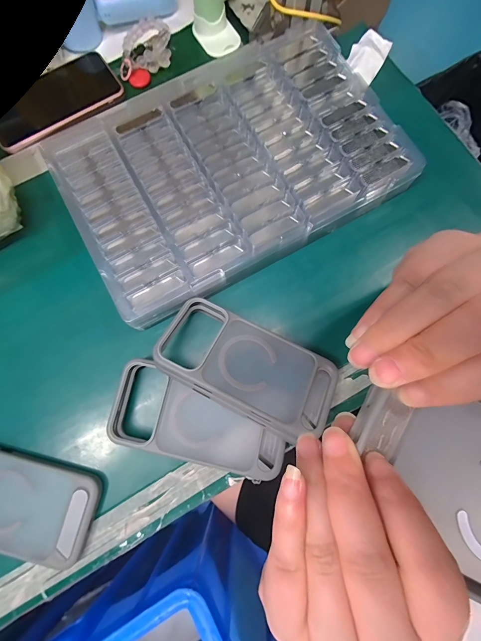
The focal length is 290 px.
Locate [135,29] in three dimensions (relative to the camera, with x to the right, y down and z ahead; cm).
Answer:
(-13.3, -37.0, 37.2)

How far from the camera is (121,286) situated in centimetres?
28.9

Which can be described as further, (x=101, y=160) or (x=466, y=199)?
(x=466, y=199)

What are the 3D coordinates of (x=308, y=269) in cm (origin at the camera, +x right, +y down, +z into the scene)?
(7.8, -5.8, 33.4)

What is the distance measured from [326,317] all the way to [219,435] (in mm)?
176

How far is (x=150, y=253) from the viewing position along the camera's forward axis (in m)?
0.30

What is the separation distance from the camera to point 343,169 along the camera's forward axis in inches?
12.14

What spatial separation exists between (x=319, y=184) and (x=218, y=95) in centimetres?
15.0

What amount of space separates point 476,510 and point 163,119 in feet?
1.35

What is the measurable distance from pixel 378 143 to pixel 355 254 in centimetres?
11.5

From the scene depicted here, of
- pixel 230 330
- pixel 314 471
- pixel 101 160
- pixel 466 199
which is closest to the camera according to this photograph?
pixel 314 471

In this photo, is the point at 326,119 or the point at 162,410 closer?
the point at 162,410

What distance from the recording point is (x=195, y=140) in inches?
12.32

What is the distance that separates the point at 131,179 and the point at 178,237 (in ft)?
0.27

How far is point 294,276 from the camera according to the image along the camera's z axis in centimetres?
33.6

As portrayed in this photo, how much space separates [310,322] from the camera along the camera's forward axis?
0.34 meters

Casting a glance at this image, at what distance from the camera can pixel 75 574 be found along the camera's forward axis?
11.03 inches

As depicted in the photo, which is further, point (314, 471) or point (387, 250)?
point (387, 250)

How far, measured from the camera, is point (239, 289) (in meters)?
0.33

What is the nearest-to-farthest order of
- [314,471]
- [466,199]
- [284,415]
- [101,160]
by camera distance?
[314,471] < [284,415] < [101,160] < [466,199]

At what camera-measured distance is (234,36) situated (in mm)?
375

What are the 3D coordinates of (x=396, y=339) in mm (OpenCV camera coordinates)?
(65, 8, 123)
